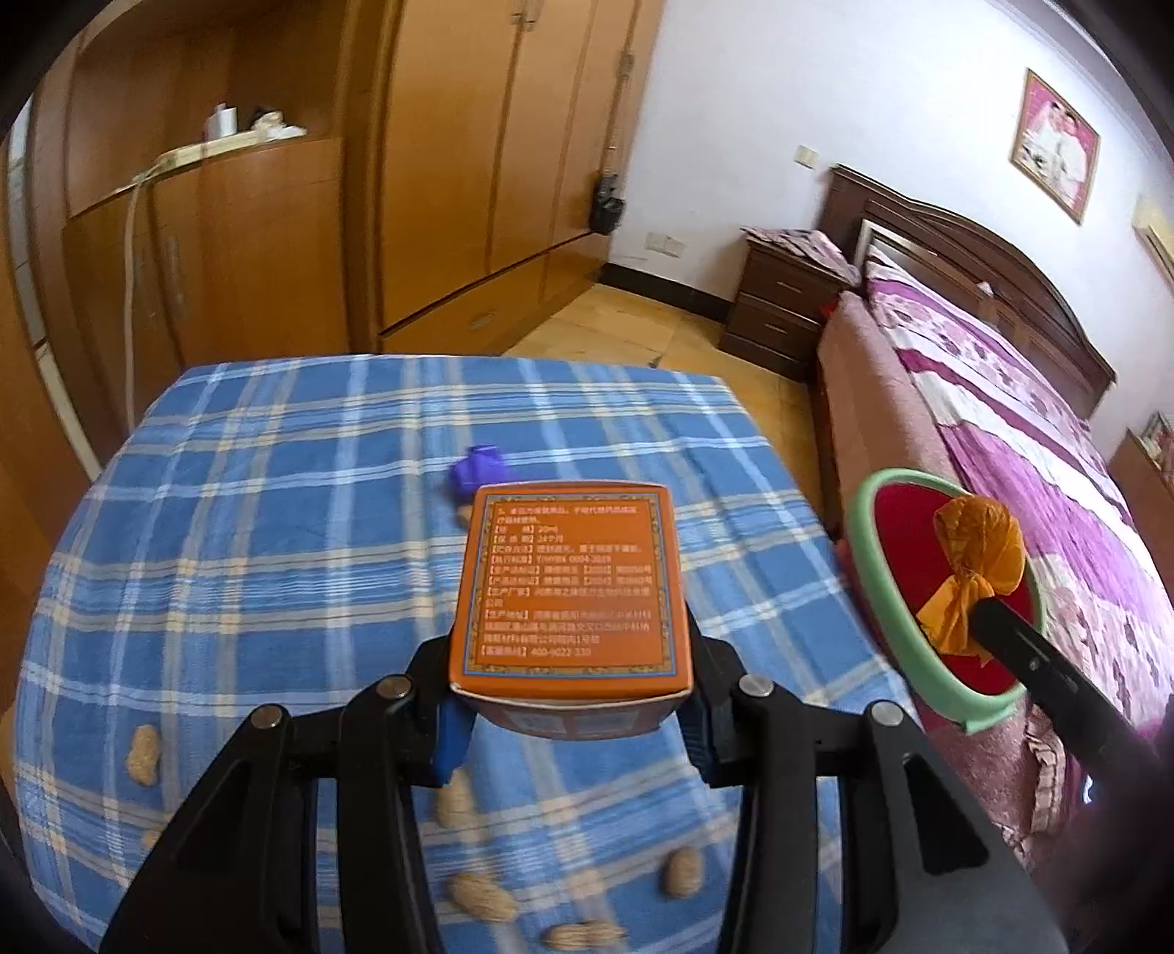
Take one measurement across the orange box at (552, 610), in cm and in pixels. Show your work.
True span ≈ 4.4 cm
Edge pixels: (456, 610), (687, 610)
Span in pixels = 687 - 456 = 231 px
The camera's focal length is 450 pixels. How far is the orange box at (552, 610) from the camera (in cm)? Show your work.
Distance from the camera = focal length · true span / span in pixels = 450 · 4.4 / 231 = 8.6 cm
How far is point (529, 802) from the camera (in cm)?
15.8
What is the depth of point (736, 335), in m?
1.77
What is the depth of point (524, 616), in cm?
8.1
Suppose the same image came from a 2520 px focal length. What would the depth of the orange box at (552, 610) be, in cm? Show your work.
Distance from the camera = focal length · true span / span in pixels = 2520 · 4.4 / 231 = 48.0 cm
